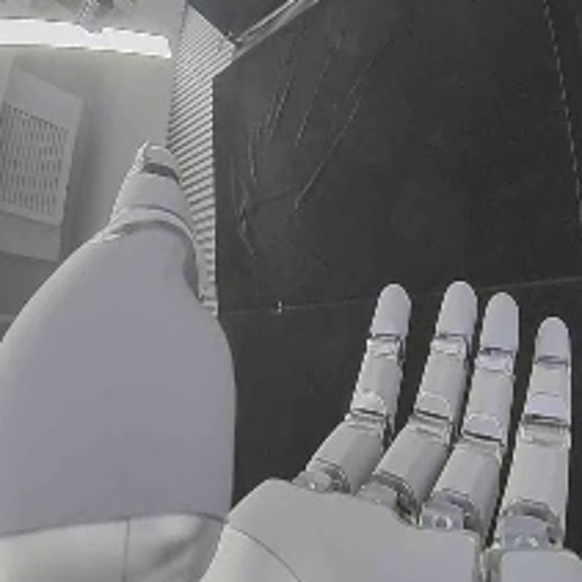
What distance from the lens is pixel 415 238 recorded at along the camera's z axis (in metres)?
0.864

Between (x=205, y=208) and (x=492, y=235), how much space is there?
1.125 metres

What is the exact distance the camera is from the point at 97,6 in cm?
77.6

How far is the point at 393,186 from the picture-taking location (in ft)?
2.986

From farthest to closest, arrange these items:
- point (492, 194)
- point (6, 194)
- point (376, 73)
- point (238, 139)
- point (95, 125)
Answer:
1. point (95, 125)
2. point (6, 194)
3. point (238, 139)
4. point (376, 73)
5. point (492, 194)

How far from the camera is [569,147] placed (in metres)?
0.607

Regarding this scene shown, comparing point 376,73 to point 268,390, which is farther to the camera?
point 268,390

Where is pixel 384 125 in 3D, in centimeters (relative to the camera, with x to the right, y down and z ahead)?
(24.5, -34.4, 92.7)

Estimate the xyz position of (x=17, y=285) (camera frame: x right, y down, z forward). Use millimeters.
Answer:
(-1601, -15, 1865)

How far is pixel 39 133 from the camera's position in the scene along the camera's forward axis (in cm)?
189.0

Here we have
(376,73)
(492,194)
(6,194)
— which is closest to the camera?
(492,194)

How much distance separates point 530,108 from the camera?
662 millimetres

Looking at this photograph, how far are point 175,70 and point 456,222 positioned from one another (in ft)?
5.364

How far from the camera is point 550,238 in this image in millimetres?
642

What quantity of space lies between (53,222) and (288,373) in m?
1.793

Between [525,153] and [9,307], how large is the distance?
2.390 metres

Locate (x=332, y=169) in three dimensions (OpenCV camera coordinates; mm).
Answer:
(118, -277, 1047)

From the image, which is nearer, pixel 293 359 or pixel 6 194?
pixel 293 359

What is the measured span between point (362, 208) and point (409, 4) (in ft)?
1.538

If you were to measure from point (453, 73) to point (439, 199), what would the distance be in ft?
0.819

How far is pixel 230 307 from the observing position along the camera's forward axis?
1.358 meters

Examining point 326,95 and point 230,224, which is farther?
point 230,224

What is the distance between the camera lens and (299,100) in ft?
3.761
